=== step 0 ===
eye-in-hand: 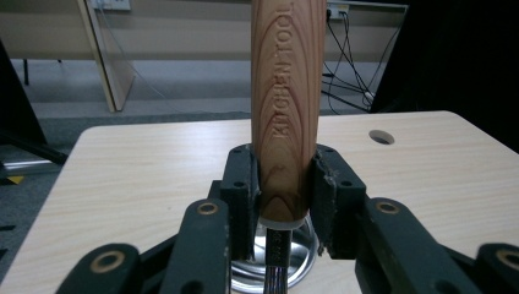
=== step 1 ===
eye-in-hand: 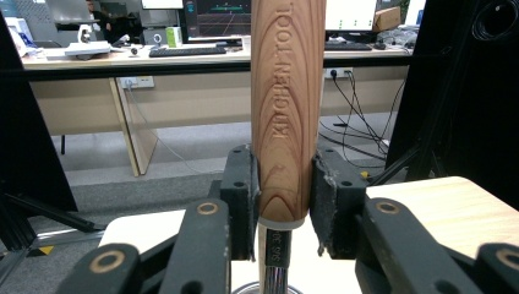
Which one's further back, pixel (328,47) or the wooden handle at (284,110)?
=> pixel (328,47)
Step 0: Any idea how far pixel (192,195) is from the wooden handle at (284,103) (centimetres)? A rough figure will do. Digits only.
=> 30
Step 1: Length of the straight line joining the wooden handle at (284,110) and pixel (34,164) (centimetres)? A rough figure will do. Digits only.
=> 136
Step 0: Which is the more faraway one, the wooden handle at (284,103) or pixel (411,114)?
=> pixel (411,114)
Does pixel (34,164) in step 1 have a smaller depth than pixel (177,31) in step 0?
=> yes
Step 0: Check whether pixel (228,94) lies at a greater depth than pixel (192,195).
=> yes
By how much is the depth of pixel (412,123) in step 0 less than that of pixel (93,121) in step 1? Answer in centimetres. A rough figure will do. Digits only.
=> 77
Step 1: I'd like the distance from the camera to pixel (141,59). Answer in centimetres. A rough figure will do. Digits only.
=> 124
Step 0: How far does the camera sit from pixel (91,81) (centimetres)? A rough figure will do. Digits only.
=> 167
